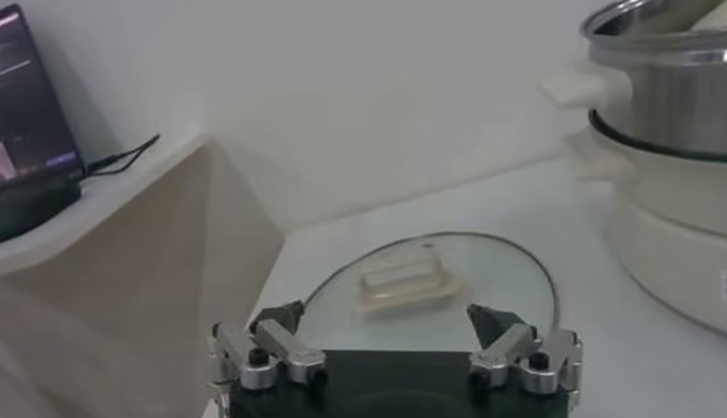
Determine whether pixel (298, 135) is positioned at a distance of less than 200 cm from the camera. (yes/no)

yes

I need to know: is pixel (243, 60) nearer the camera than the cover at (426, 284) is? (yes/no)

no

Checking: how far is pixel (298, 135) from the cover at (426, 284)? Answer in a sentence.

The Euclidean distance from pixel (298, 135) to the cover at (426, 284) measures 347 mm.

